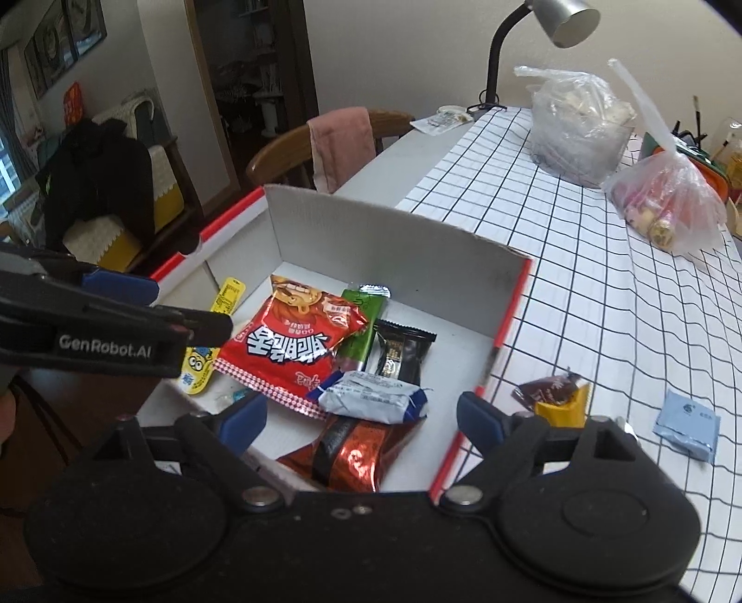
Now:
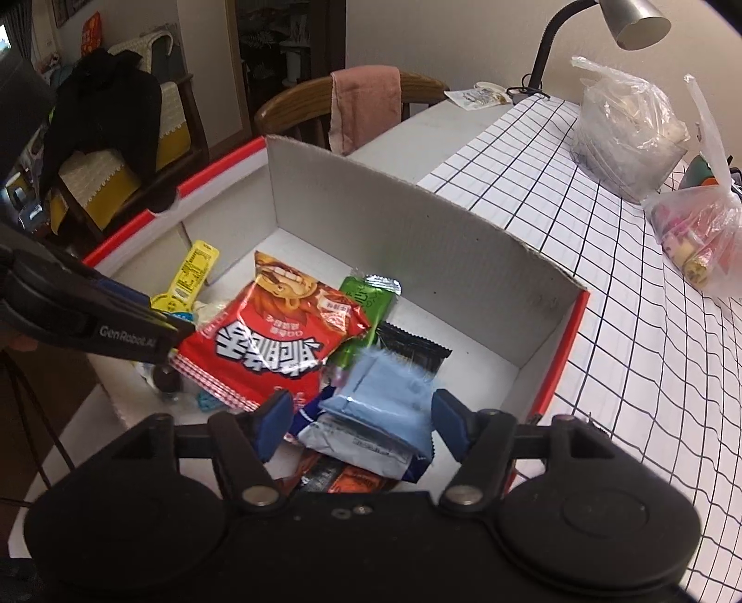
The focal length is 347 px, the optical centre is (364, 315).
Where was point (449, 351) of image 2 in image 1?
[434, 335]
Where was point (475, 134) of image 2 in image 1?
[441, 156]
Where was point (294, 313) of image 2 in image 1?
[305, 317]
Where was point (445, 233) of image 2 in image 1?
[414, 239]
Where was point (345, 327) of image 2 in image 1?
[347, 323]
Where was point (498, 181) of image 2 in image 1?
[465, 193]
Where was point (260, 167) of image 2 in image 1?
[262, 212]
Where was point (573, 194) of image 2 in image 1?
[535, 192]
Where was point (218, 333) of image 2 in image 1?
[248, 337]
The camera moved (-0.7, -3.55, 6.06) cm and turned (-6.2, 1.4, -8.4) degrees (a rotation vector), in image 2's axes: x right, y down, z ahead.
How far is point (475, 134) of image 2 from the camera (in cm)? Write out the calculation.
Same point in image 1: (441, 156)
Lens distortion: too large to triangulate
Estimated depth ≈ 49.9 cm
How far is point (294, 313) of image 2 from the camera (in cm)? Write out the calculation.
Same point in image 1: (305, 317)
Lens distortion: small
Without the rotation = (305, 317) rotated by (6.2, -1.4, 8.4) degrees = (299, 270)
Disparity in y = 270 - 313 = -43 px
Pixels from centre = 270 - 315 = -45 px
Depth = (focal length * move down - pixels from centre * move ahead) / disparity = (347 * (-3.55) - (-45) * 6.06) / (-43) = (-1231.85 - (-272.7)) / (-43) = -959.15 / (-43) = 22.3 cm
